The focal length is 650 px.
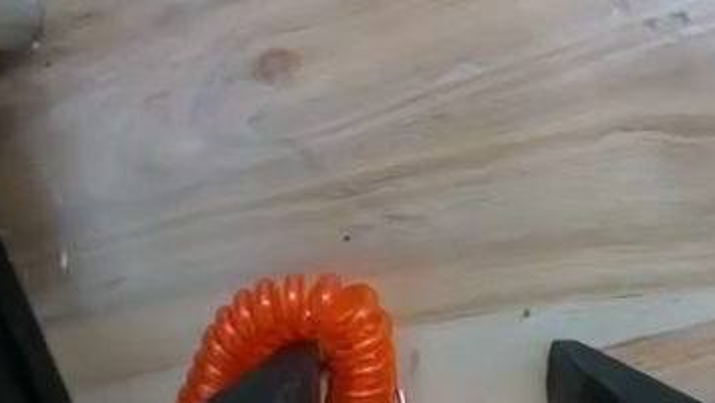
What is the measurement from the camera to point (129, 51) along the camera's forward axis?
0.099 metres

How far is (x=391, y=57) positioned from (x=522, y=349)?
0.049 metres

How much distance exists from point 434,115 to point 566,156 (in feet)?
0.066

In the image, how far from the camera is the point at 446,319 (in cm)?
10.1

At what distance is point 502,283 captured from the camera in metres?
0.099

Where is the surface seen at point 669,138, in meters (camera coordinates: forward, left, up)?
(0.093, -0.045, 0.009)

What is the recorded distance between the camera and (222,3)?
0.096 m

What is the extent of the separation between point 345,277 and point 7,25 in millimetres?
60

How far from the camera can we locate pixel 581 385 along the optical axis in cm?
8.8

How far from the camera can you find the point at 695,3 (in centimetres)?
8.9

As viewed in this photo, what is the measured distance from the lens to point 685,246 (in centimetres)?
9.5

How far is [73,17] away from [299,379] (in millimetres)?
62

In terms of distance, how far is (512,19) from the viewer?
0.303ft

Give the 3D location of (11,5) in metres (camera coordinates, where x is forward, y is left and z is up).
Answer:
(0.094, 0.048, 0.027)

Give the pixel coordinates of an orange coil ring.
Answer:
[337,371]
